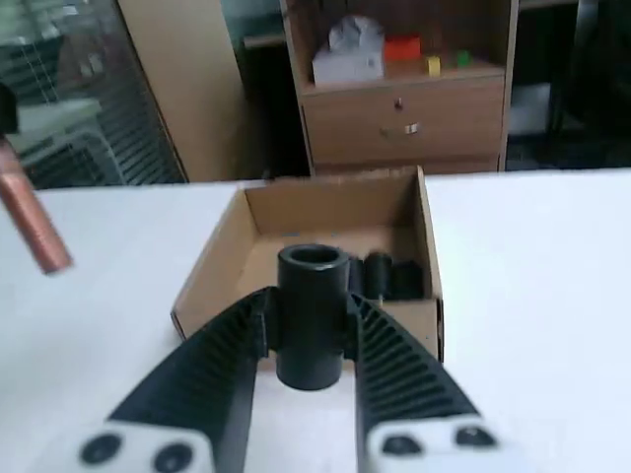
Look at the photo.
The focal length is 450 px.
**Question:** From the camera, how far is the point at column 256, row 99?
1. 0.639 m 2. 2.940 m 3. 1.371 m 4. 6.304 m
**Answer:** 3

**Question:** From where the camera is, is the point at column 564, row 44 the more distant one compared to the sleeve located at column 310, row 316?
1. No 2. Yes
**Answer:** 2

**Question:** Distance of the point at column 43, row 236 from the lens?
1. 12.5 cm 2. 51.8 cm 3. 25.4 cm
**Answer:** 1

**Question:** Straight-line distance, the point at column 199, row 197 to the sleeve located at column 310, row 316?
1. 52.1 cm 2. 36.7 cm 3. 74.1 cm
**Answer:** 2

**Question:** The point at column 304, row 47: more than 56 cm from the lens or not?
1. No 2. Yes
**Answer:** 2

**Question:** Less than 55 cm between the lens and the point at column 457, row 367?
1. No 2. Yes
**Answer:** 2

